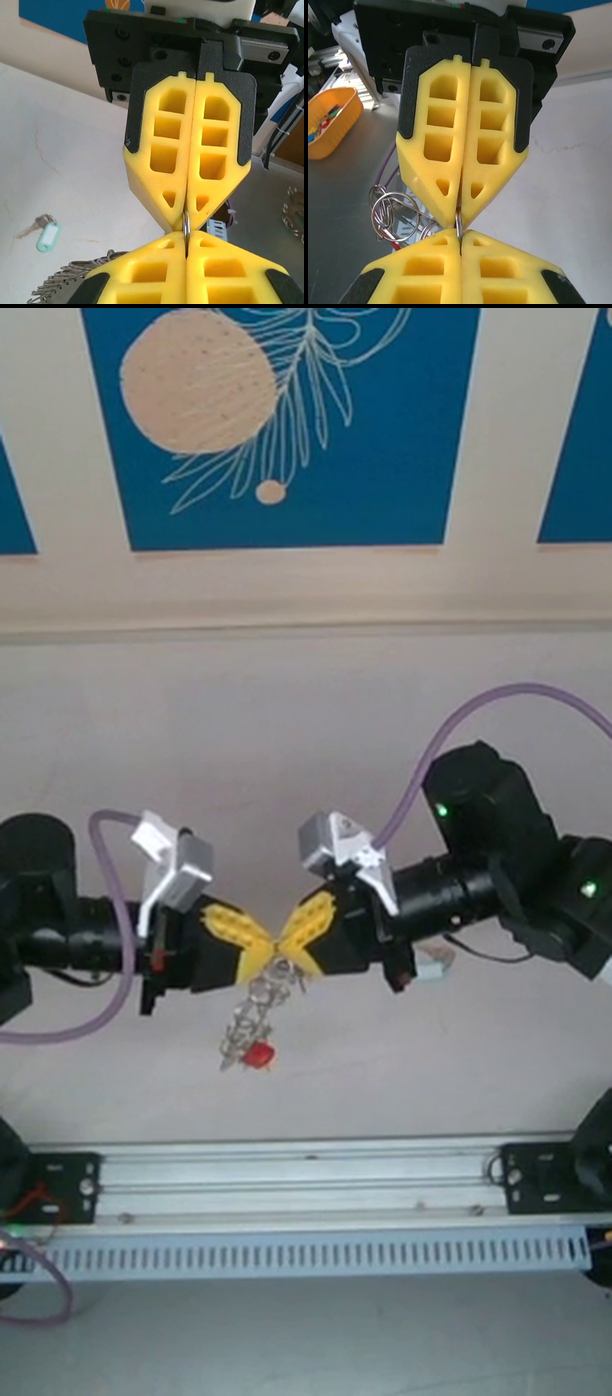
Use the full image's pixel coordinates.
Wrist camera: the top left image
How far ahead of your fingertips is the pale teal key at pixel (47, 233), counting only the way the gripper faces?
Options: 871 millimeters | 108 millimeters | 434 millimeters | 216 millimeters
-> 216 millimeters
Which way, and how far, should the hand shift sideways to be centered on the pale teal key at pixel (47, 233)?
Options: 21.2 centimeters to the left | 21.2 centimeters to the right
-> 21.2 centimeters to the left
